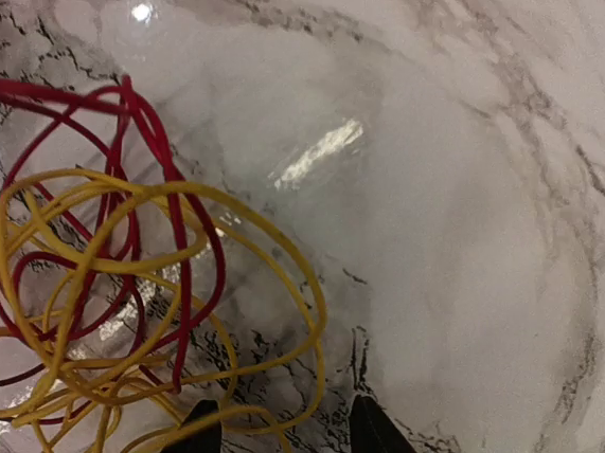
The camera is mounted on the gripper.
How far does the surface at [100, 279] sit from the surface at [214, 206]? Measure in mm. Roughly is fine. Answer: 42mm.
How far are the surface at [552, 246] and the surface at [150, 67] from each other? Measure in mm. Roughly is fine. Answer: 147mm.
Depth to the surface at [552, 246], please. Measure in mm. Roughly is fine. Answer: 110mm.
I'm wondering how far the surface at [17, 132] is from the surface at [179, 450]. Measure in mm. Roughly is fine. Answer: 110mm.
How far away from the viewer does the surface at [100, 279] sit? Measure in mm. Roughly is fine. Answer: 98mm.
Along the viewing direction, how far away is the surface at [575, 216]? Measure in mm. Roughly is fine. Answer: 111mm.
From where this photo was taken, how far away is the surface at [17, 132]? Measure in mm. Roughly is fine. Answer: 94mm.
